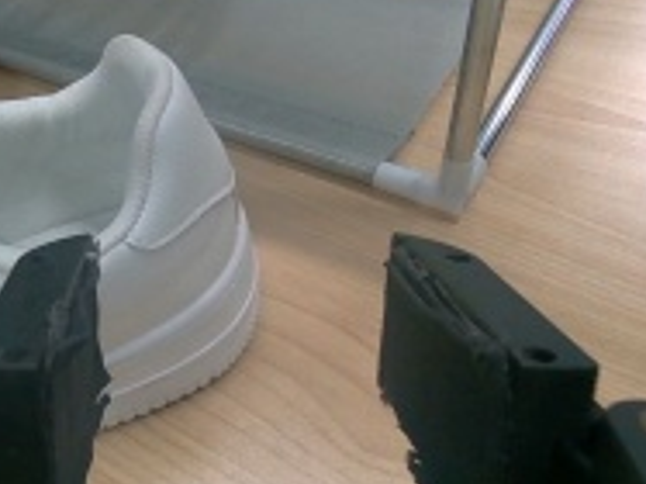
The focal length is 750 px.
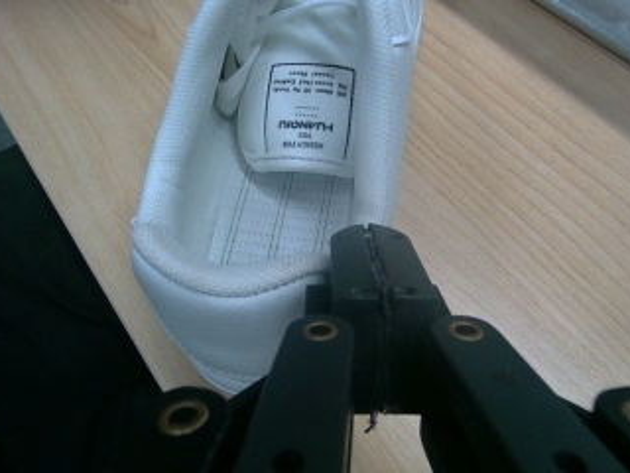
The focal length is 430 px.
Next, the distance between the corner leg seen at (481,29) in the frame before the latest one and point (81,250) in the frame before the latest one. Roughly 17.2 cm in a straight line.
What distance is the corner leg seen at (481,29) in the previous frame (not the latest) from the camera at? 23.9 cm, roughly.
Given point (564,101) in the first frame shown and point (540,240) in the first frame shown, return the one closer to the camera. Point (540,240) in the first frame shown, it seems.
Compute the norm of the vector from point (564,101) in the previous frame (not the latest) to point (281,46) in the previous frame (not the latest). approx 12.8 cm
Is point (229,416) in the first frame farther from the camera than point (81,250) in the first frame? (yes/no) yes
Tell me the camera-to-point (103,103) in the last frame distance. Depth: 24.9 cm.
